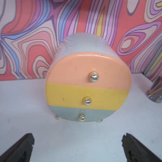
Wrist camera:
> left/right distance from the fingertips to the round gold knob at (94, 76)
Give it in centimetres. Answer in a sentence.
It comes to 3.3 cm to the right.
> In the direction the gripper is pointing, how far off is the round gold knob at (94, 76), in centimetres? Tell me briefly.
11.2 cm more.
> In the camera on the hand, the round gold knob at (94, 76) is how much up or down from the gripper center line, in centimetres? Answer in a sentence.
It's 1.6 cm up.
